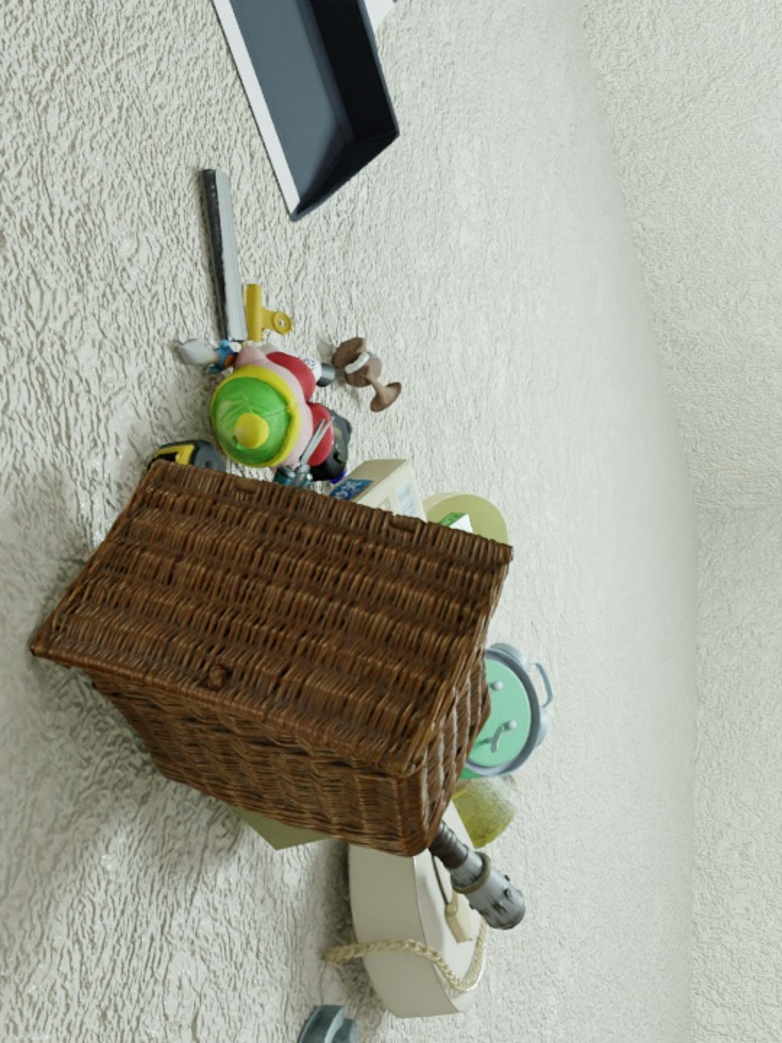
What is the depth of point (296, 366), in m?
1.143
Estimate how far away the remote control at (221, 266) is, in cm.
105.3
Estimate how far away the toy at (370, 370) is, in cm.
128.3
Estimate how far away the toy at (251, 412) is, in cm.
101.0
